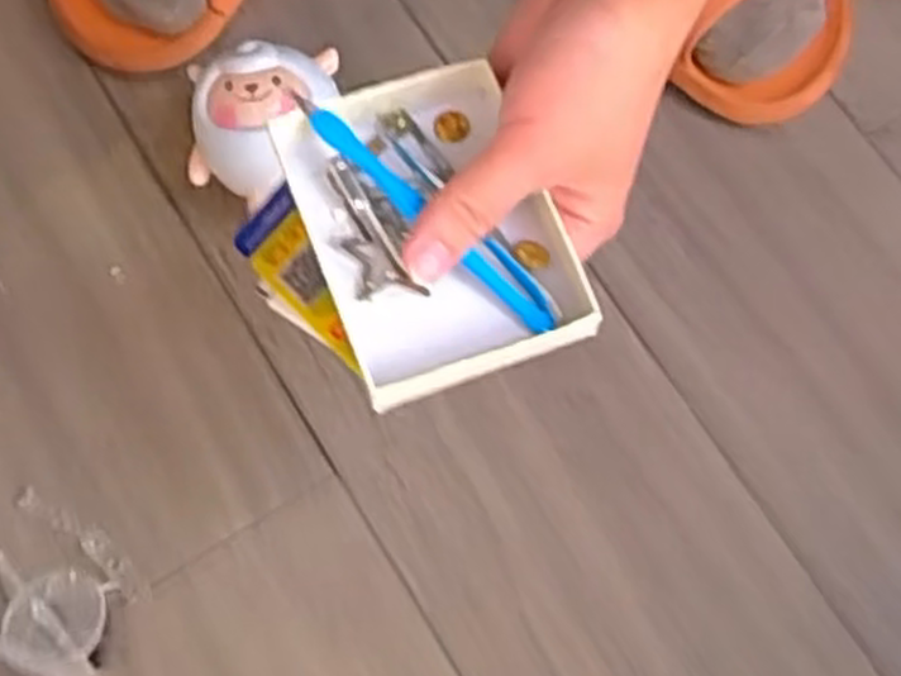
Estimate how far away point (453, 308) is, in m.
0.29
